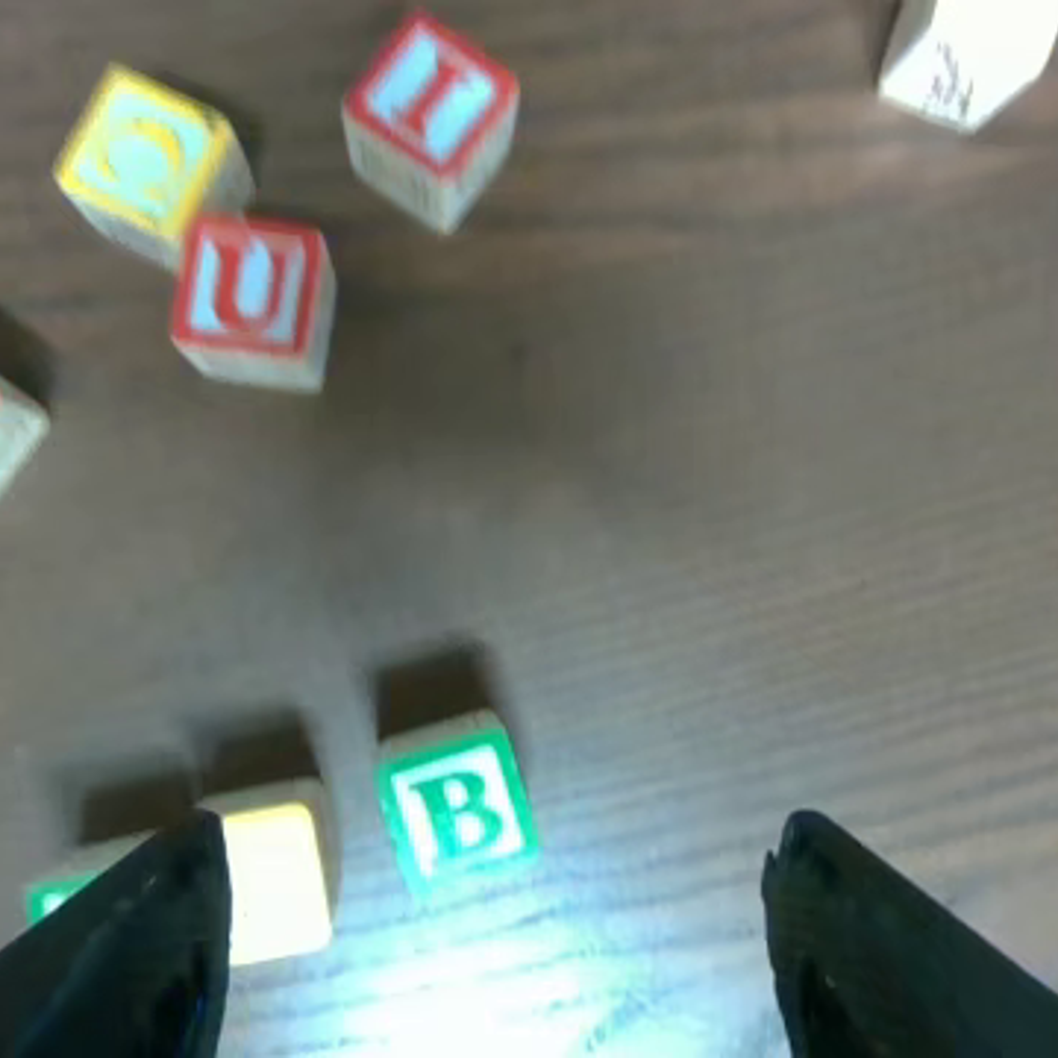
Question: Give me the range from the camera to the yellow cube seen at (154, 166).
Answer: 0.209 meters

Question: Give me the range from the camera to the green-edged block seen at (456, 806).
Answer: 0.205 meters

Question: Width of the green-edged block seen at (456, 806) greater than 0.013 meters? Yes or no?
Answer: Yes

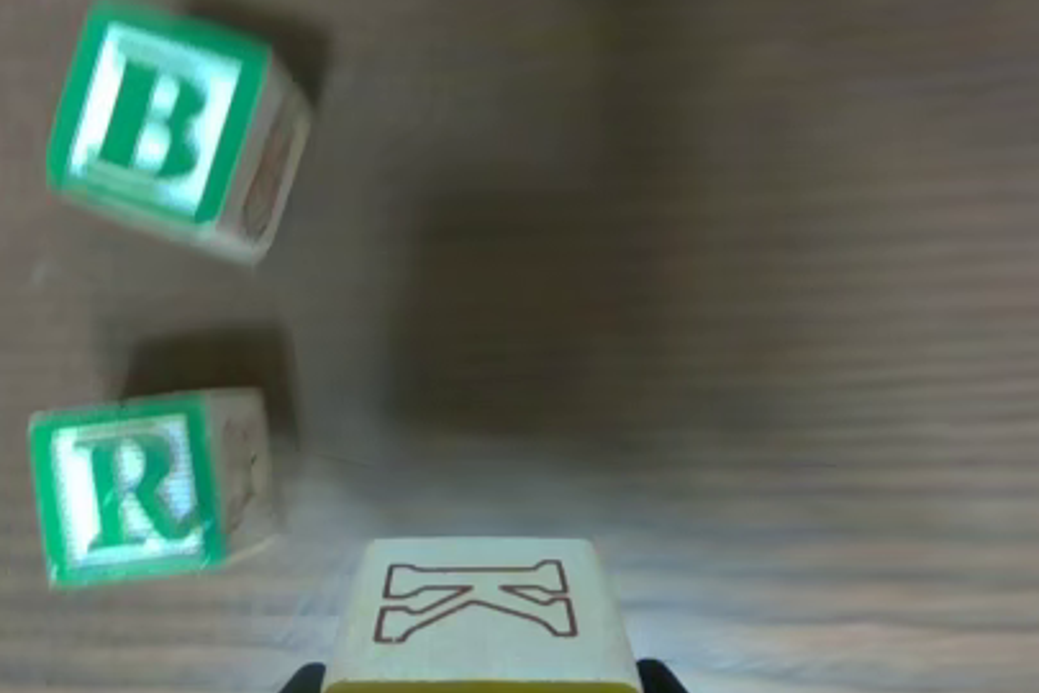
Question: Give me the range from the camera to the green-edged block seen at (152, 468).
Answer: 0.134 meters

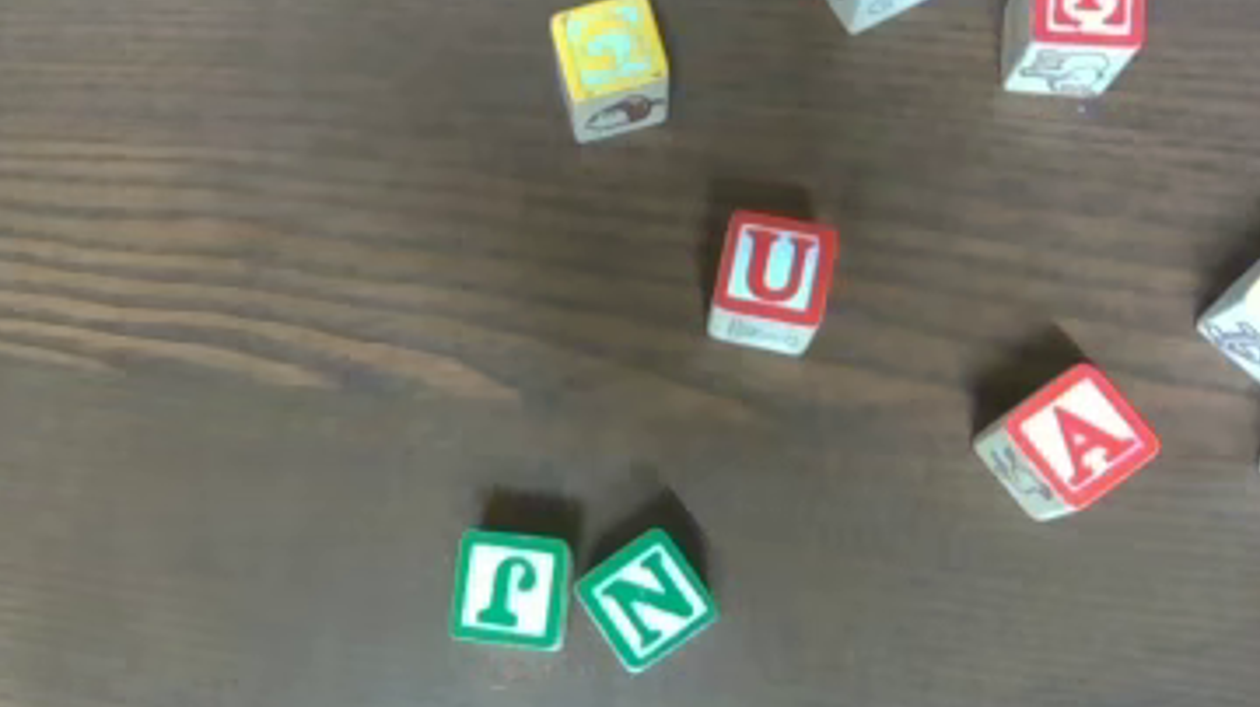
Question: Give me the range from the camera to the green-edged block seen at (645, 593).
Answer: 0.309 meters

